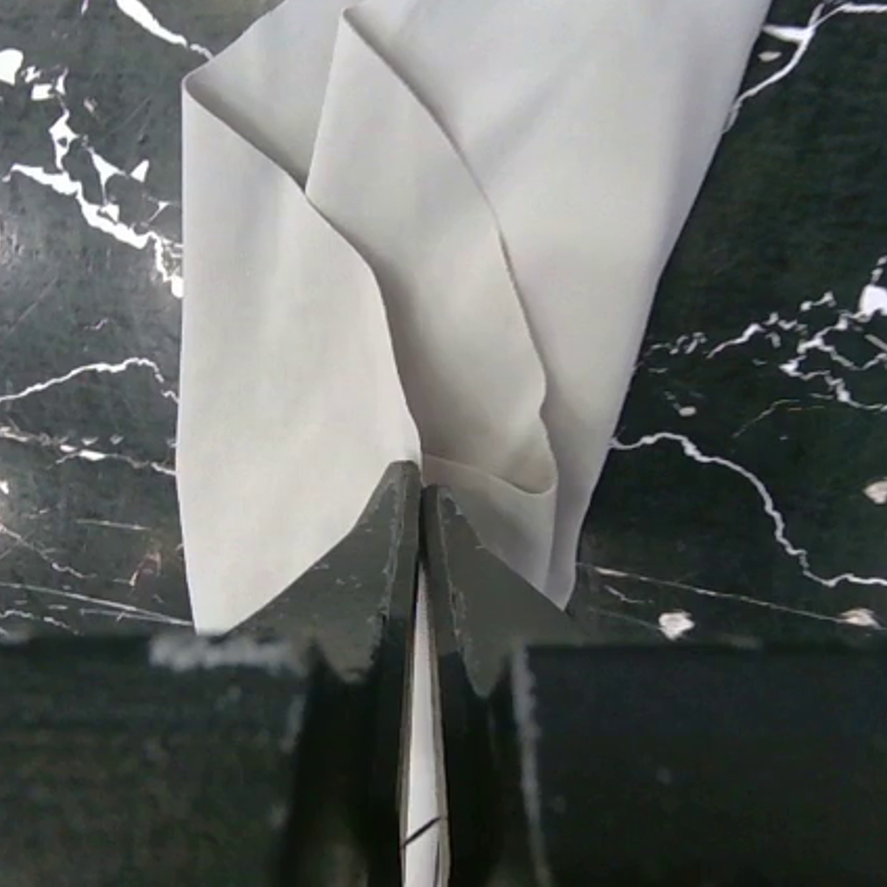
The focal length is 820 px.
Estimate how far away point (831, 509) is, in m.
0.162
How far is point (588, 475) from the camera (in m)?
0.171
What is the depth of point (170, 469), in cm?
19.3
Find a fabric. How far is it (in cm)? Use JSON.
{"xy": [448, 155], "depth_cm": 16.0}
